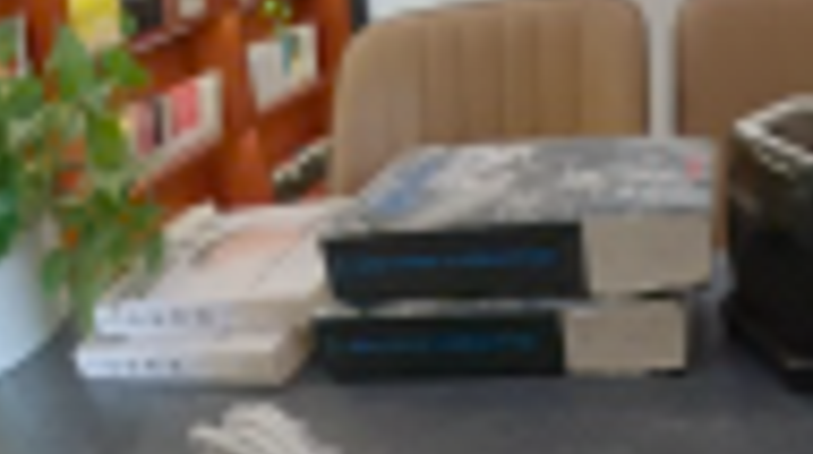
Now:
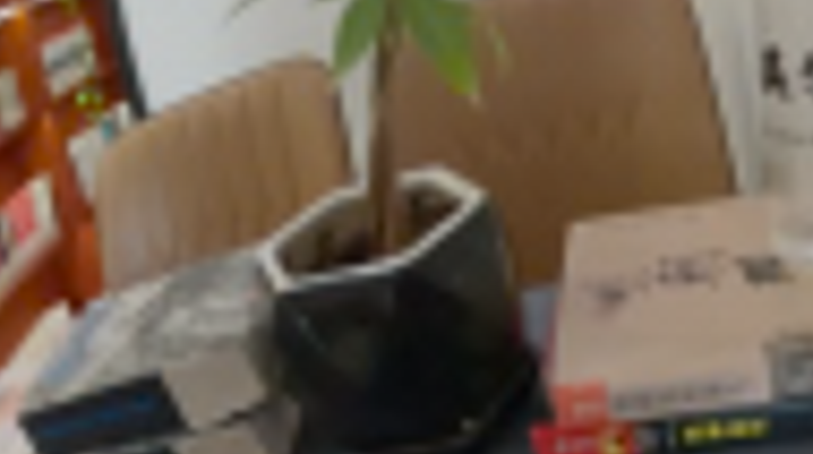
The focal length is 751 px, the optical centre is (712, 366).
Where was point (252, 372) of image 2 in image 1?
[706, 247]
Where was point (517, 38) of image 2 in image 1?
out of view
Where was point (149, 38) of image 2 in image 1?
out of view
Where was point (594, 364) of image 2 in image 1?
out of view
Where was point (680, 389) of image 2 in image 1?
out of view
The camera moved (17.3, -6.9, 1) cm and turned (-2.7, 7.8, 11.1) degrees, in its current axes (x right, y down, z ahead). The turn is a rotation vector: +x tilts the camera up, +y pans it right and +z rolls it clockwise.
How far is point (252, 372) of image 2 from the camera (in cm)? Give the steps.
In image 1: (706, 247)
Lens distortion: too large to triangulate
Depth by eye ≈ 33.0 cm
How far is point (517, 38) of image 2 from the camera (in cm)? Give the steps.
In image 1: out of view, so can't triangulate
Depth by eye ≈ 81.1 cm
